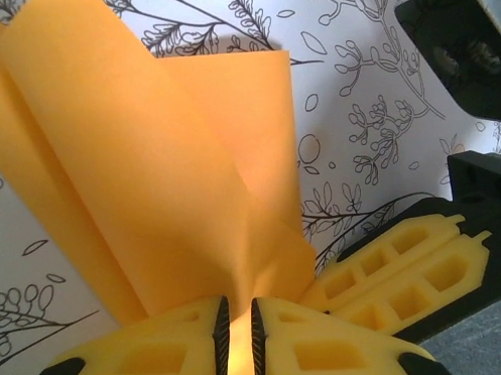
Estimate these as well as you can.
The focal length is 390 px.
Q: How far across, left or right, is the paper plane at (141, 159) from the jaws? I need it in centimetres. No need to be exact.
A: About 2 cm left.
